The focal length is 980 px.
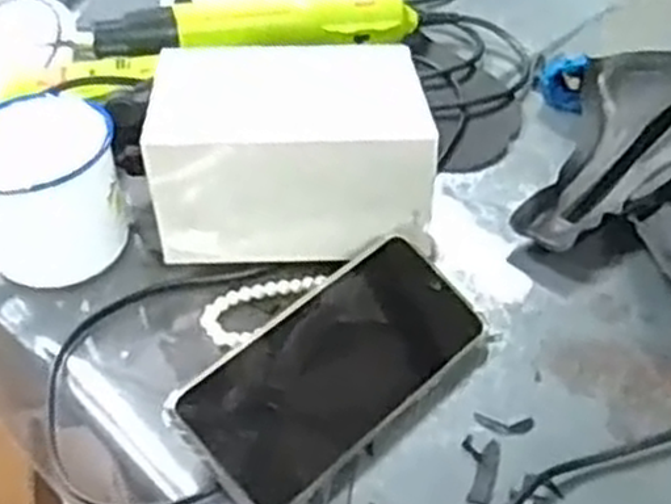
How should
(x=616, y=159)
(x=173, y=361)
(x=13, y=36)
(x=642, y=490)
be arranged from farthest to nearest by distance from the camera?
(x=13, y=36) > (x=616, y=159) > (x=173, y=361) > (x=642, y=490)

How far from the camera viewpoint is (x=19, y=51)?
0.69 meters

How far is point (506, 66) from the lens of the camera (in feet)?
2.37

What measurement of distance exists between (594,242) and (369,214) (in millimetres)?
146

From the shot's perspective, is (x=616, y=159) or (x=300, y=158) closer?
(x=300, y=158)

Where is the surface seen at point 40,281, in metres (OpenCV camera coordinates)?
(-0.172, 0.017, 0.581)

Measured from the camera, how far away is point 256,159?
54.5 centimetres

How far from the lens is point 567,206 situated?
604 mm

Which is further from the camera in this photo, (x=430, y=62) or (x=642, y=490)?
(x=430, y=62)

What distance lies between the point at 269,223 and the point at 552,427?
198mm

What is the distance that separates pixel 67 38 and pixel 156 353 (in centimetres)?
26.6

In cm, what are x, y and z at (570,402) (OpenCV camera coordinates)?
(12.3, 7.9, 50.5)

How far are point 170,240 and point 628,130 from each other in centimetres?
31.1

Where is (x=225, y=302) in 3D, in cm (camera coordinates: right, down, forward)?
(-6.2, 2.9, 55.9)

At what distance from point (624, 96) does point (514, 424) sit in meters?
0.29

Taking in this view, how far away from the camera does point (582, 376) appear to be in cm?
51.9

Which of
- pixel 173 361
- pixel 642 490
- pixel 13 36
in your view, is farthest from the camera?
pixel 13 36

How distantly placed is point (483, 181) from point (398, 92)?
0.393 feet

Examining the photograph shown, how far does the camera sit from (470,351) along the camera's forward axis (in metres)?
0.52

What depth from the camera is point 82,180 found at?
55.9cm

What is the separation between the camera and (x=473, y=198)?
2.067 ft

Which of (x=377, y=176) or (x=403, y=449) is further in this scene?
(x=377, y=176)

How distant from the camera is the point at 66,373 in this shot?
0.53m
